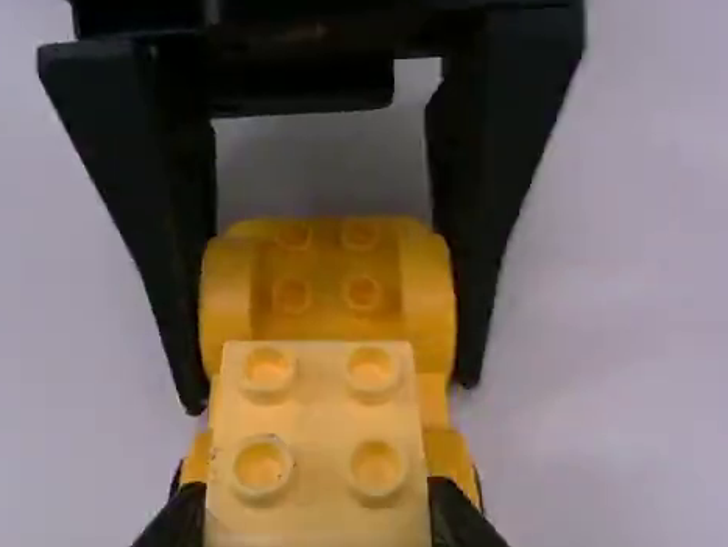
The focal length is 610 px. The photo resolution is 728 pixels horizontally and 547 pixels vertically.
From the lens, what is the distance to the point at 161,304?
12.5cm

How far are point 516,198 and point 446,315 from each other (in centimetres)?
2.7

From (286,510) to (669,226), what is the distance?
0.480ft

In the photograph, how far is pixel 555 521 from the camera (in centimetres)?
14.0

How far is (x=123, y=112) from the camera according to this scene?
108mm

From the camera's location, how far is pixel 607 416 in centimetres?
15.3

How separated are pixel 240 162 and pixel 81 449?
95 millimetres

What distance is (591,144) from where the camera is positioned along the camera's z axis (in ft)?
0.643

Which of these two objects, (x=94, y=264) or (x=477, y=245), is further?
(x=94, y=264)

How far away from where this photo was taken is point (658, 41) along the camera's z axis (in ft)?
0.721

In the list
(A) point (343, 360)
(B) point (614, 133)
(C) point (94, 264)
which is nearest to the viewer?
(A) point (343, 360)

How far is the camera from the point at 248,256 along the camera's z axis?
125 millimetres

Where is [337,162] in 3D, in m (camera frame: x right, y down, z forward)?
(-0.008, -0.034, 0.191)

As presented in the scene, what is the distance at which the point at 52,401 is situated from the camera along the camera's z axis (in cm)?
15.0

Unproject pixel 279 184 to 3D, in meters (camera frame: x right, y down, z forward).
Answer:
(-0.026, -0.027, 0.186)

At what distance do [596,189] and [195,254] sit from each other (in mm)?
122

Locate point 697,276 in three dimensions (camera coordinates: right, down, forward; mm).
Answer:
(91, 1, 174)

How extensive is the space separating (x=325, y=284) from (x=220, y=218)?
6.7 centimetres

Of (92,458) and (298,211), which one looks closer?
(92,458)

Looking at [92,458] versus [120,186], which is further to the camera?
[92,458]

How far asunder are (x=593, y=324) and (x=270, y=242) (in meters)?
0.090

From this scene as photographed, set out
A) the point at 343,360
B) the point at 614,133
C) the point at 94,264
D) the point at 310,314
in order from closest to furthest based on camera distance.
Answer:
the point at 343,360 → the point at 310,314 → the point at 94,264 → the point at 614,133

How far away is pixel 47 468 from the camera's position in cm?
14.2
